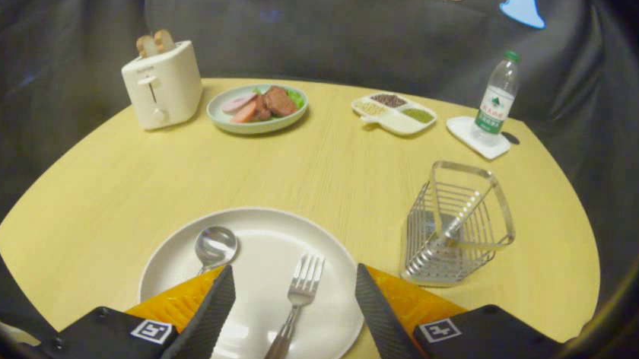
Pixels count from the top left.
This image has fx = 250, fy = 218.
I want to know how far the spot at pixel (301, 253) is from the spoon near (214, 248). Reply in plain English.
Roughly 9.2 centimeters.
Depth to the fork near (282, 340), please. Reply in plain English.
It's about 17.2 centimeters away.
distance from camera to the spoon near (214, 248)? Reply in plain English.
23.6 centimeters from the camera.
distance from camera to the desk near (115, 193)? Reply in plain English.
Maybe 30.2 centimeters.
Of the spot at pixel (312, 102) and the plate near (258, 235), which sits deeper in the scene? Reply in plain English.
The spot at pixel (312, 102).
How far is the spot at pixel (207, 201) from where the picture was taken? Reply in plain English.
The camera is 30.5 centimeters from the spot at pixel (207, 201).
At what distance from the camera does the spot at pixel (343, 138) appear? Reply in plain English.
Roughly 42.7 centimeters from the viewpoint.
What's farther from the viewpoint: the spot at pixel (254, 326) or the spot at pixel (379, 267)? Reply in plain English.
The farther one is the spot at pixel (379, 267).
